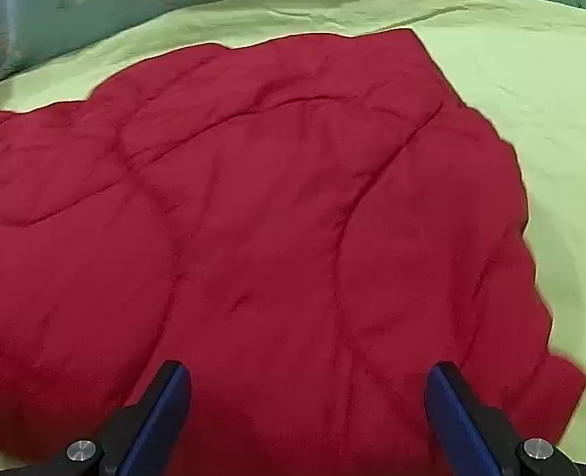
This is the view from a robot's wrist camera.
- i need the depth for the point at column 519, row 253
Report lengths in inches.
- 5.2 in
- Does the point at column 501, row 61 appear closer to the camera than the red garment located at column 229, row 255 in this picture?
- no
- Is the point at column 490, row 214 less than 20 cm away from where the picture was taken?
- yes
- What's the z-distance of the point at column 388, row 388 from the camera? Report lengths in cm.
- 11.9 cm
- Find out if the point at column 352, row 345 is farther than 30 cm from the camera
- no
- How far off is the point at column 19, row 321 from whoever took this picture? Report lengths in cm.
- 15.2 cm
